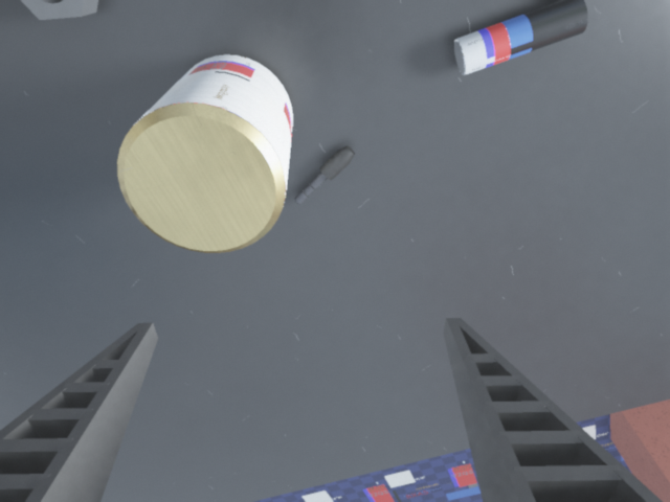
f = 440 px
how far away is the surface at (499,321) from the camera in this shot
Answer in mm. Roughly is fine. -> 404 mm.
Compute the depth of the battery near (520,35) in camera coordinates. Answer in mm. Roughly is fine. -> Roughly 249 mm.
In this image, is the plug near (328,172) over 700 mm away from the camera? Return a boolean. -> false
Of the two, the surface at (665,18) and the can near (210,157), which one is farther back? -> The surface at (665,18).
How far back from the lens is the surface at (623,32) (mm)? Roughly is fine. -> That's 271 mm.
